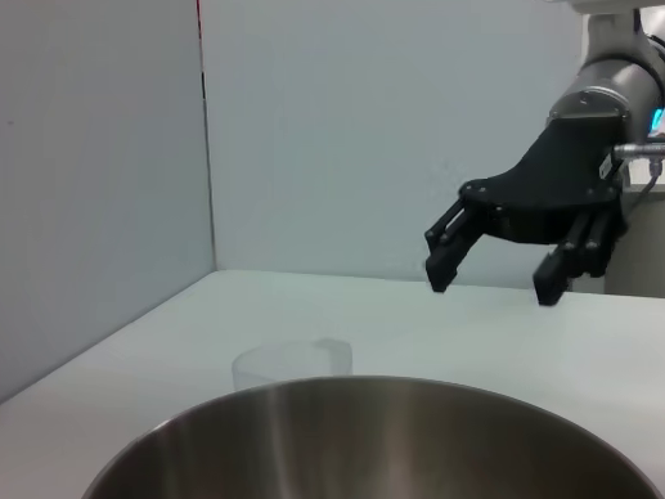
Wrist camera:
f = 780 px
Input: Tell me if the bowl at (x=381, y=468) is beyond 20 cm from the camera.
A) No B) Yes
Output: B
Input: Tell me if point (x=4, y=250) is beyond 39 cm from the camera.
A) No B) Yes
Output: B
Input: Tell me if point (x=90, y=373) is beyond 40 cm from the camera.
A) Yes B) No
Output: A
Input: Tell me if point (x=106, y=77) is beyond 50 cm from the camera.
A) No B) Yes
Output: B
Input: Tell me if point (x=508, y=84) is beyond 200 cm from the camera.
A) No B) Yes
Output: A
